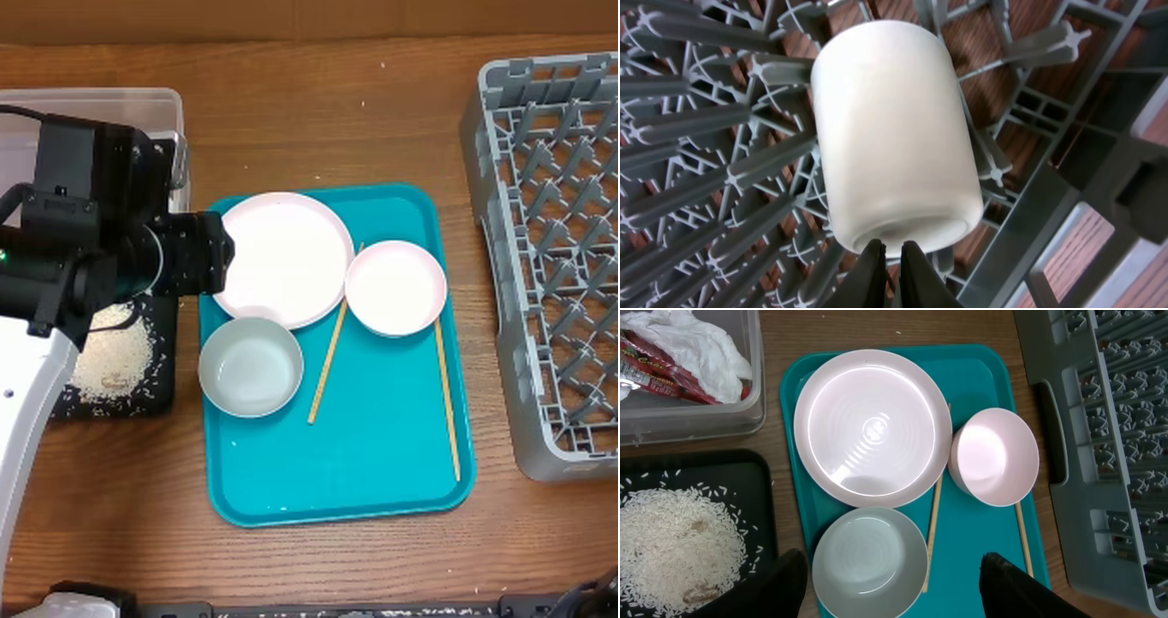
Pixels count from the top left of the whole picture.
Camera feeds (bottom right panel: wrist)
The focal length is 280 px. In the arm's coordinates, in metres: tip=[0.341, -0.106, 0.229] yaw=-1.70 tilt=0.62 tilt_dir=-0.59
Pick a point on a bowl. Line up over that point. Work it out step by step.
Bowl: pixel (870, 558)
Going straight down, the gripper lands at: (830, 512)
Offset right in the picture ≈ 0.044 m
Offset up in the picture ≈ -0.052 m
Picture right, in the arm's axes = (cos(yaw), sin(yaw)) = (cos(-1.70), sin(-1.70)) = (-0.129, -0.992)
Picture up, in the arm's axes = (-sin(yaw), cos(yaw)) = (0.992, -0.129)
Move = offset right × picture right + offset up × picture up = 0.044 × (-0.129, -0.992) + (-0.052) × (0.992, -0.129) = (-0.057, -0.037) m
Goal = tip + move = (0.341, -0.106) + (-0.057, -0.037) = (0.284, -0.143) m
Length of the move = √((-0.057)² + (-0.037)²) = 0.068 m
Already lined up (within 0.02 m)? 0.068 ≥ 0.02, so no
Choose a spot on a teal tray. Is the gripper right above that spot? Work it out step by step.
Teal tray: pixel (975, 540)
Going straight down, the gripper lands at: (830, 512)
Offset right in the picture ≈ 0.189 m
Offset up in the picture ≈ -0.041 m
Picture right, in the arm's axes = (cos(yaw), sin(yaw)) = (cos(-1.70), sin(-1.70)) = (-0.129, -0.992)
Picture up, in the arm's axes = (-sin(yaw), cos(yaw)) = (0.992, -0.129)
Move = offset right × picture right + offset up × picture up = 0.189 × (-0.129, -0.992) + (-0.041) × (0.992, -0.129) = (-0.065, -0.182) m
Goal = tip + move = (0.341, -0.106) + (-0.065, -0.182) = (0.276, -0.288) m
Length of the move = √((-0.065)² + (-0.182)²) = 0.193 m
Lined up (within 0.02 m)? 0.193 ≥ 0.02, so no
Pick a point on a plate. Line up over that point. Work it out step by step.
Plate: pixel (872, 426)
Going straight down, the gripper lands at: (830, 512)
Offset right in the picture ≈ 0.046 m
Offset up in the picture ≈ 0.104 m
Picture right, in the arm's axes = (cos(yaw), sin(yaw)) = (cos(-1.70), sin(-1.70)) = (-0.129, -0.992)
Picture up, in the arm's axes = (-sin(yaw), cos(yaw)) = (0.992, -0.129)
Move = offset right × picture right + offset up × picture up = 0.046 × (-0.129, -0.992) + 0.104 × (0.992, -0.129) = (0.097, -0.059) m
Goal = tip + move = (0.341, -0.106) + (0.097, -0.059) = (0.438, -0.165) m
Length of the move = √(0.097² + (-0.059)²) = 0.114 m
Already lined up (within 0.02 m)? 0.114 ≥ 0.02, so no
